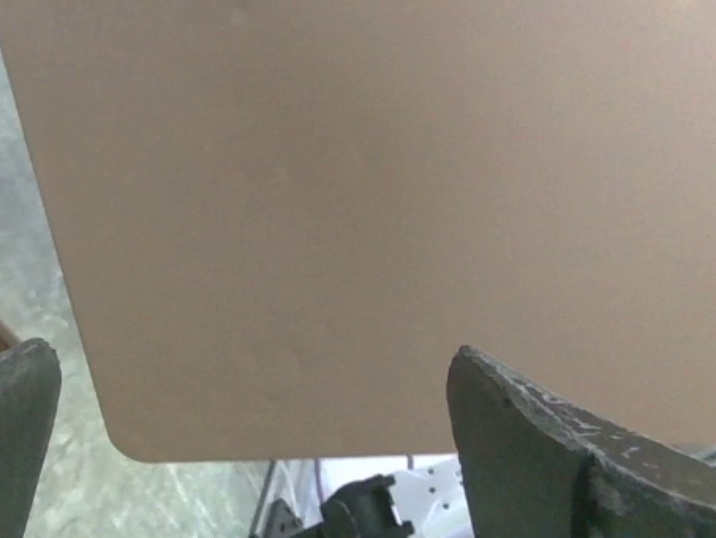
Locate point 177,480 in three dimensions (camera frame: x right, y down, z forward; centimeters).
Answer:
(-16.6, 19.5, 61.3)

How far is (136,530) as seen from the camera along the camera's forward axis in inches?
20.59

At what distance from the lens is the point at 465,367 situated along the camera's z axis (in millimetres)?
137

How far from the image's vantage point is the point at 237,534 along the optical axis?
2.157 feet

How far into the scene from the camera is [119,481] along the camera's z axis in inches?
21.10

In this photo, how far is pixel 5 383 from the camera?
4.52 inches

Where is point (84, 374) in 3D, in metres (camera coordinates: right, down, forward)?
(-0.240, 0.092, 0.574)

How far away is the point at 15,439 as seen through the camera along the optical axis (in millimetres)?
119

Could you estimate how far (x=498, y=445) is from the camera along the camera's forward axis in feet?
0.377

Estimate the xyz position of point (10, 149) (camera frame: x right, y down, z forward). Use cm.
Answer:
(-35.6, -12.3, 66.2)

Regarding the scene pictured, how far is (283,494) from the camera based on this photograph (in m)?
0.788

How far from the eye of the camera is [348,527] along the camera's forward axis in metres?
0.633
